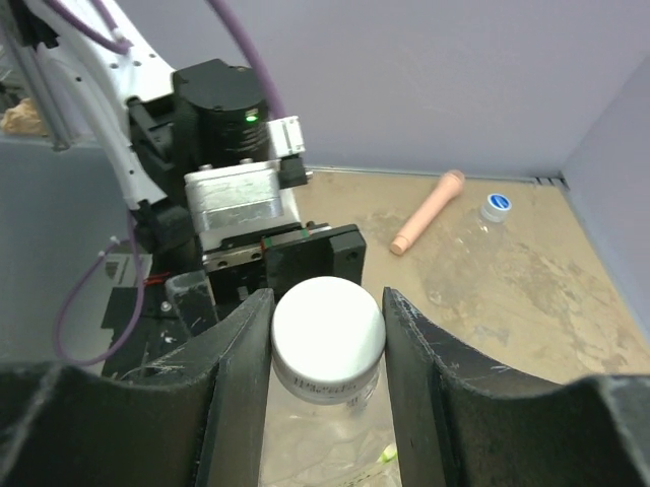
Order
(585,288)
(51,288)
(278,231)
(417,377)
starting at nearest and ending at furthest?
(417,377) < (278,231) < (51,288) < (585,288)

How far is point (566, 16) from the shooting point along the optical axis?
25.23 inches

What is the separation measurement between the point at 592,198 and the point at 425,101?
0.402 meters

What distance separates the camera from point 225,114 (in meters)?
0.233

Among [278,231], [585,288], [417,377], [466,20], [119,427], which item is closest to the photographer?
[119,427]

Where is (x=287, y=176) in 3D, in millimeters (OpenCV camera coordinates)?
(-22, -36, 195)

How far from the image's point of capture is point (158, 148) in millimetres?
307

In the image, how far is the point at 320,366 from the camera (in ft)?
0.414

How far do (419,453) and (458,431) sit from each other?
32mm

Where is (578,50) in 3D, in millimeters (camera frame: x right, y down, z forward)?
(428, -348, 688)

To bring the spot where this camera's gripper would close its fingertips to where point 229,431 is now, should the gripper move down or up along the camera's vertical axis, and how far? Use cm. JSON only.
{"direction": "down", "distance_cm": 2.0}

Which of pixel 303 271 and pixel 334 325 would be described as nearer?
pixel 334 325

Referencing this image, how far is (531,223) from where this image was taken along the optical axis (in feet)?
2.549

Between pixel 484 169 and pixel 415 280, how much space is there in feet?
1.273

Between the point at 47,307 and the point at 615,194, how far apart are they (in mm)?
975

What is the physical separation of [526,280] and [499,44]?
0.406 m

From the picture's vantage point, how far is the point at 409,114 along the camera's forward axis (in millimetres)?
769

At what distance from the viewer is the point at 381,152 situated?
838mm

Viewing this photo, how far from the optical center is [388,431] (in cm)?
49.5

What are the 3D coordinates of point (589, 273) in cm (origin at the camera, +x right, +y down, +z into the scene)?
(46.5, 4.3, 71.7)

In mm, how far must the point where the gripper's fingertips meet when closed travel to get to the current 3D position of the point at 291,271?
106

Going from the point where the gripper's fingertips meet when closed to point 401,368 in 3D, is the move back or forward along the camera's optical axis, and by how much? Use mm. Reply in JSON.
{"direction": "back", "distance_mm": 40}

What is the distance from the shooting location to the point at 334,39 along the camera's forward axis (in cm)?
64.6

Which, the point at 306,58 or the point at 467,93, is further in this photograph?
the point at 467,93

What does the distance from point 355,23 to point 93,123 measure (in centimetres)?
41.7

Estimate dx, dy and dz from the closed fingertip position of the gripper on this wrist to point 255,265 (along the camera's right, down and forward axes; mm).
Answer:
(-47, -8, 99)

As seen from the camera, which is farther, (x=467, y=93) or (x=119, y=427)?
(x=467, y=93)
